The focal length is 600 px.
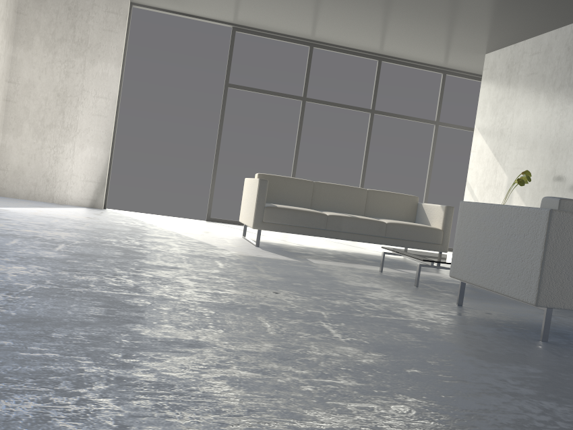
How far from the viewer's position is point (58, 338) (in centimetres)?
171

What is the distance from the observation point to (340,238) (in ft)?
17.6

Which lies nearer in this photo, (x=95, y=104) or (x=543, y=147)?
(x=543, y=147)

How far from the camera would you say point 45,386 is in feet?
4.39

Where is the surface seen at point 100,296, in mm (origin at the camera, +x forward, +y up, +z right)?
(2337, -319, -722)

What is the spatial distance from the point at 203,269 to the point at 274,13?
4267 mm

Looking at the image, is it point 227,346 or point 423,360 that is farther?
point 423,360

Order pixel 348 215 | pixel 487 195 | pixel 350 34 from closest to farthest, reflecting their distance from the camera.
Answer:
pixel 348 215 → pixel 487 195 → pixel 350 34

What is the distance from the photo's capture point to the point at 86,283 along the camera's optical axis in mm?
2563

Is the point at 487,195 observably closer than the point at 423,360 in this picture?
No

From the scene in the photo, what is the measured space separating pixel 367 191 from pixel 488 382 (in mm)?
4220

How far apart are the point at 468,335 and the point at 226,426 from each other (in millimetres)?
1593

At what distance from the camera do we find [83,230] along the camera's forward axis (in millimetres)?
4613

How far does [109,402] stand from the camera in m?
1.30

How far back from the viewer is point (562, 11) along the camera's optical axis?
543 cm

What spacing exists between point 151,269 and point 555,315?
7.81 ft

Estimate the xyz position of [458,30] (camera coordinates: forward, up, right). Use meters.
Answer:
(6.45, 2.00, 1.86)

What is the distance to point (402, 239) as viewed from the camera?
5501 mm

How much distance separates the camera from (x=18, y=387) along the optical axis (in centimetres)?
131

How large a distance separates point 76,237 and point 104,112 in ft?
11.1

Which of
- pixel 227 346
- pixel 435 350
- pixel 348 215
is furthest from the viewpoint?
pixel 348 215

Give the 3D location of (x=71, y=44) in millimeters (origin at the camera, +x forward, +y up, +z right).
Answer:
(6966, 1981, -2496)

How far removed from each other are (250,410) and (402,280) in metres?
2.98
